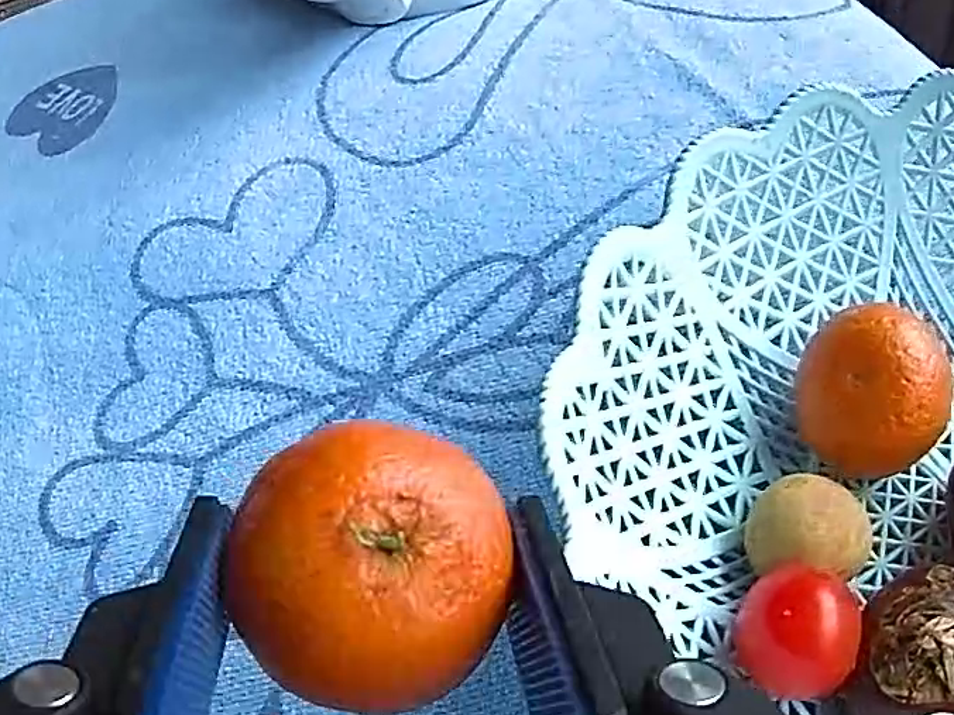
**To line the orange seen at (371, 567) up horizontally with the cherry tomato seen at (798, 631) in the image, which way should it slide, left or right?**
Right

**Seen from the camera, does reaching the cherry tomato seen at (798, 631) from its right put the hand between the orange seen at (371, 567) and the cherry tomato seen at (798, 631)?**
No

